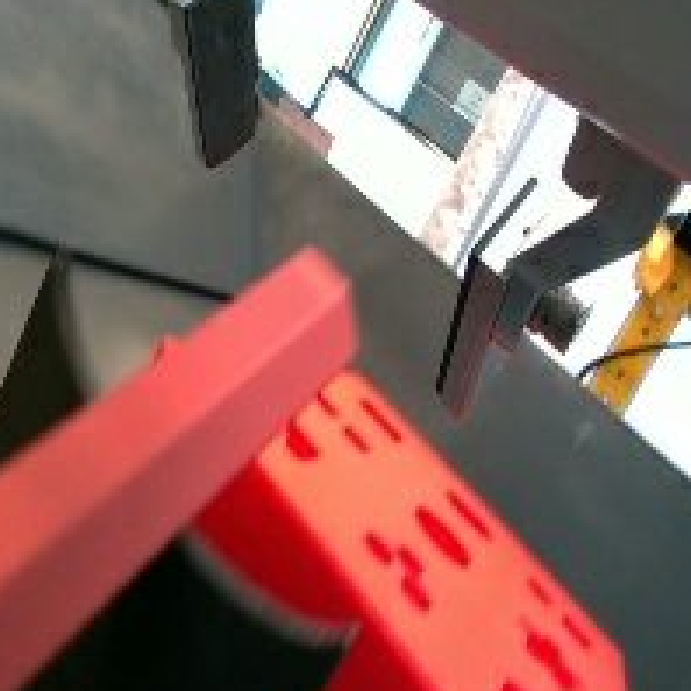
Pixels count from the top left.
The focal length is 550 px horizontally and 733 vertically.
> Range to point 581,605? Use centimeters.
Seen from the camera, point 581,605 lies at a depth of 48.6 cm.
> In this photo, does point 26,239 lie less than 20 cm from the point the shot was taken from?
No.
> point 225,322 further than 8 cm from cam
Yes.
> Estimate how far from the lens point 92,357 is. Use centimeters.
The distance between the lens and point 92,357 is 29.8 cm.
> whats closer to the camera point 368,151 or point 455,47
Between point 368,151 and point 455,47, the one that comes first in depth is point 368,151.
